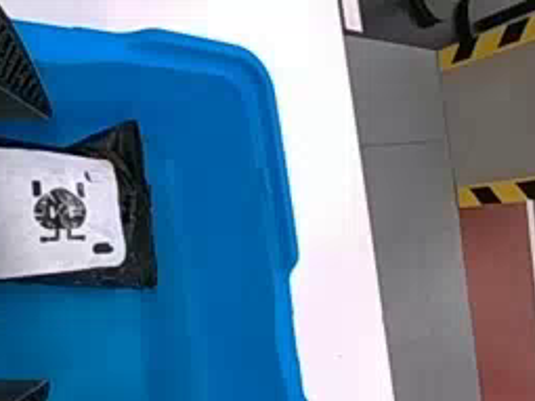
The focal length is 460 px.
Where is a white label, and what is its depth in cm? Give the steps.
Location: (51, 196)
Opposite edges: (47, 154), (58, 271)
Apparent span = sqrt((58 - 47)^2 + (271 - 154)^2) = 118 px
True span ≈ 5.4 cm
Depth = focal length * true span / apparent span = 460 * 5.4 / 118 = 21.1 cm
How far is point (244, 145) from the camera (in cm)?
25.3
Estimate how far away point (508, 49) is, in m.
1.829
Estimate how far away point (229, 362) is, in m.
0.276
